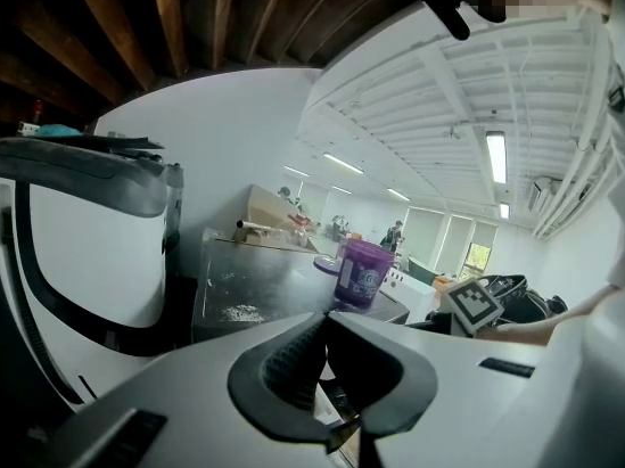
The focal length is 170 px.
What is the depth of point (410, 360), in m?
0.05
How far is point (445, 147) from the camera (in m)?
2.27
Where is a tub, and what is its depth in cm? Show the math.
Location: (363, 273)
Endpoints: (340, 265), (382, 281)
Size in the image = sqrt((382 - 340)**2 + (281 - 265)**2) = 45 px
True size ~ 13.0 cm
Depth = focal length * true size / size in the image = 170 * 13.0 / 45 = 49.1 cm
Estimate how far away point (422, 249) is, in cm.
517.5
